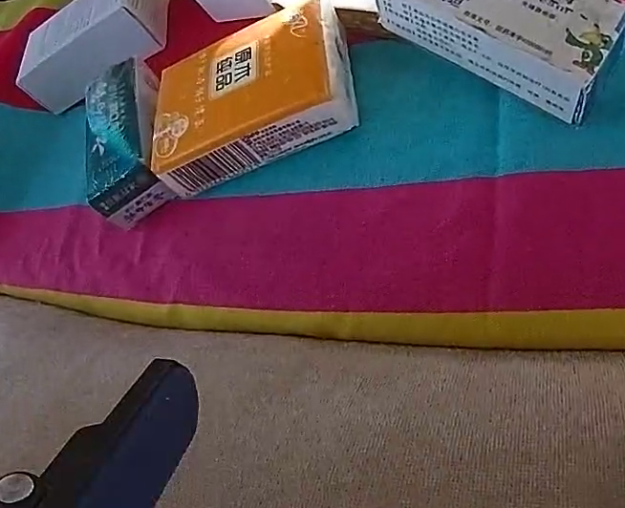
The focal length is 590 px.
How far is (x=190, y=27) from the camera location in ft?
0.920

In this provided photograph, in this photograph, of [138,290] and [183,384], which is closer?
[183,384]

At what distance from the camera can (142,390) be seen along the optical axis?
10.7 centimetres

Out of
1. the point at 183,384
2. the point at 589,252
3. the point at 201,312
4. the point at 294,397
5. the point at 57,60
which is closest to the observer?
the point at 183,384

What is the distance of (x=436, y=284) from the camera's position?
162mm

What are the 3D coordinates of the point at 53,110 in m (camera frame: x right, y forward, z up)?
(-0.151, 0.306, 0.076)

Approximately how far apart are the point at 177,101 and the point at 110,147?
0.114ft

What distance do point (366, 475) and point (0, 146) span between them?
28.3 centimetres

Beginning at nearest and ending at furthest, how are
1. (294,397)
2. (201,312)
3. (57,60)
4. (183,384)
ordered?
1. (183,384)
2. (294,397)
3. (201,312)
4. (57,60)

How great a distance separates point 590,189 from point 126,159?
0.161m

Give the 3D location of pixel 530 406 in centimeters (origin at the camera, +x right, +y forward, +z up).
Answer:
(5.2, 13.5, -3.9)

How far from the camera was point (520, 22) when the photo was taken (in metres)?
0.146

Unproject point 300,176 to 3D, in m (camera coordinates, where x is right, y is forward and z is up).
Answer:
(-0.004, 0.202, 0.027)

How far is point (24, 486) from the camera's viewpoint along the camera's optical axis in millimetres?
79

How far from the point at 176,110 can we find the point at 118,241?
0.064 meters

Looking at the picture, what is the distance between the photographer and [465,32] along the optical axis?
0.506 ft

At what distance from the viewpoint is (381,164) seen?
0.615 ft

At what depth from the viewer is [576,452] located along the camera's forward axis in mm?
123

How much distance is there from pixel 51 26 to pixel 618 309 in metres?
0.307

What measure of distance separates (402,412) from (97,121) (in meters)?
0.169

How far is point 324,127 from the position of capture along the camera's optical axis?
19.0cm

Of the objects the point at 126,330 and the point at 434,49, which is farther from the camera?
the point at 126,330

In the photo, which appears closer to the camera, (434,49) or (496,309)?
(496,309)
